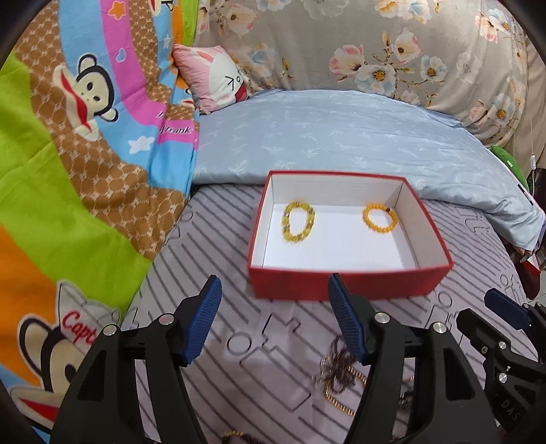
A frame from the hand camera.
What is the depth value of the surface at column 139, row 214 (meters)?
0.338 meters
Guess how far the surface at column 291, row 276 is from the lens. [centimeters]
19.0 centimeters
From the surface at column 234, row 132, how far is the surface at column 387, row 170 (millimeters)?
400 millimeters
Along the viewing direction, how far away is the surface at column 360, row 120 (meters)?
0.619 meters
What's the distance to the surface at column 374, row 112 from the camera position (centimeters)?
70.6 centimeters
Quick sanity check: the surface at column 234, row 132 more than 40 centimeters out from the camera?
Yes
